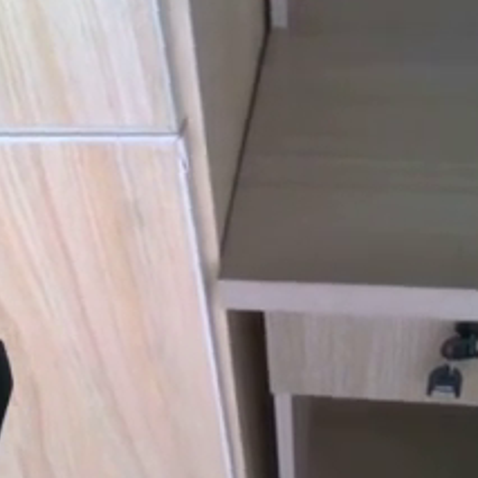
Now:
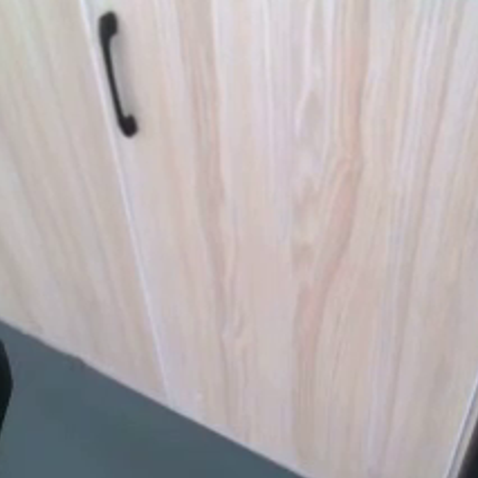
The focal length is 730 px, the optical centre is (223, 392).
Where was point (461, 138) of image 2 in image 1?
[102, 281]
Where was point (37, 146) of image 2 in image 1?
out of view
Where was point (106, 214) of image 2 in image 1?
out of view
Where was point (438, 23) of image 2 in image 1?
[22, 182]
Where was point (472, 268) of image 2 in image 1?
[175, 392]
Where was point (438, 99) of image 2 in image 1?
[61, 252]
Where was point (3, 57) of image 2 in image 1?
out of view
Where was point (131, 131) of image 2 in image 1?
out of view
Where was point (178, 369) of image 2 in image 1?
out of view
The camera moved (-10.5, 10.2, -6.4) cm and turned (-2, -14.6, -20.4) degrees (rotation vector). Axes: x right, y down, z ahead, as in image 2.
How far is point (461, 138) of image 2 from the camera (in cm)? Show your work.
Match in image 1: (102, 281)
Lens distortion: small
Without the rotation = (102, 281) rotated by (2, 14.6, 20.4) degrees = (336, 253)
Shift in x = 336 − 461 = -125 px
Pixels from centre = 336 − 223 = 113 px
Depth = (focal length × move right − pixels from centre × move ahead) / shift = (730 × (-10.5) − 113 × (-6.4)) / (-125) = (-7665 − (-723.2)) / (-125) = -6941.8 / (-125) = 55.5 cm
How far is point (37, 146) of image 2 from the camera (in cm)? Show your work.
Match in image 1: out of view, so can't triangulate
Estimated depth ≈ 85.2 cm
